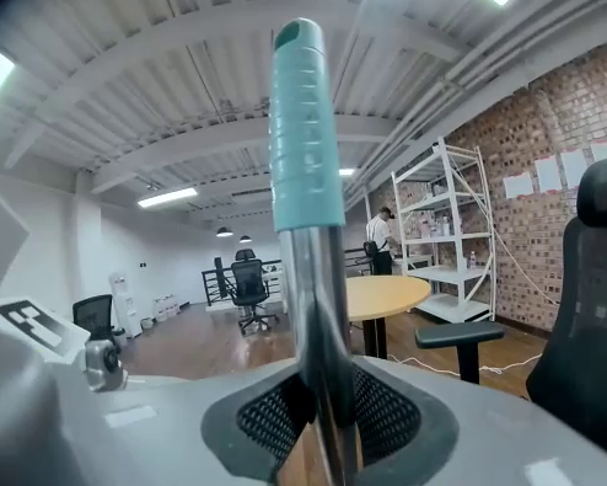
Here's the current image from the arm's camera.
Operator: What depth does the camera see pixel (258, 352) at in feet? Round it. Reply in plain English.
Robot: Relative to the camera, pixel (258, 352) sits at a depth of 7 ft.
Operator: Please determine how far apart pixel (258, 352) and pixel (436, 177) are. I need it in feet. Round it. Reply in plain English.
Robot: The Euclidean distance from pixel (258, 352) to pixel (436, 177) measures 11 ft.
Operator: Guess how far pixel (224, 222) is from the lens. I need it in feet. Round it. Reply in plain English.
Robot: Seen from the camera, pixel (224, 222) lies at a depth of 20 ft.
